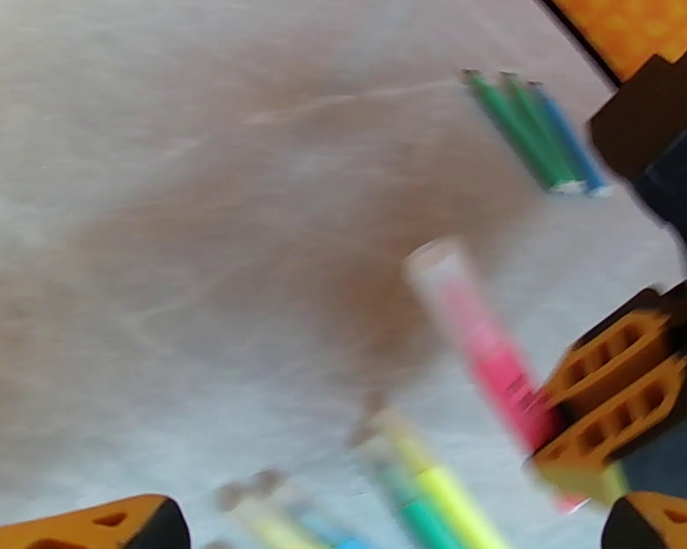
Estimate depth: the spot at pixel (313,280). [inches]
Approx. 11.6 inches.
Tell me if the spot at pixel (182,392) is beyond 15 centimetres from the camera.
Yep.
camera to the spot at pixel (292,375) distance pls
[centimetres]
Approx. 26.7 centimetres.
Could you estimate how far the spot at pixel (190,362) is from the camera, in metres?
Approx. 0.246 metres.
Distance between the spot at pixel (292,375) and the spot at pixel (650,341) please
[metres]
Approx. 0.158 metres.
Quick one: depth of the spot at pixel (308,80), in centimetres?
Approx. 35.7 centimetres.
